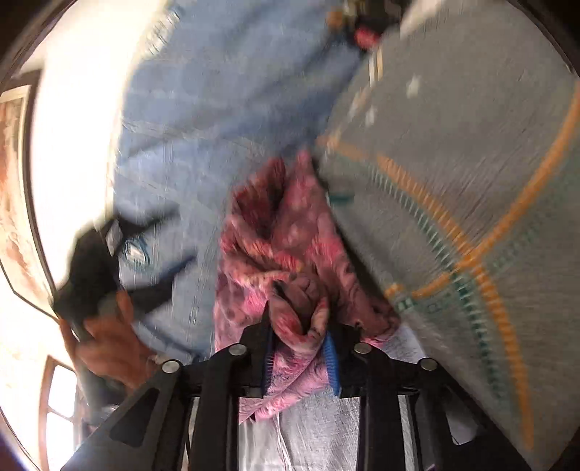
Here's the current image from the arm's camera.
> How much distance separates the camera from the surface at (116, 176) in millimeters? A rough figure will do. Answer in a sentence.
It's roughly 405 millimetres from the lens.
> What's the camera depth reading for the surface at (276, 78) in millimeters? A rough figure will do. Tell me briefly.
About 257 millimetres.
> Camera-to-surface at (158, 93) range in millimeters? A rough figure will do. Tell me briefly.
Around 298 millimetres.
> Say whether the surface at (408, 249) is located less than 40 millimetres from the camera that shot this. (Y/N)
N.
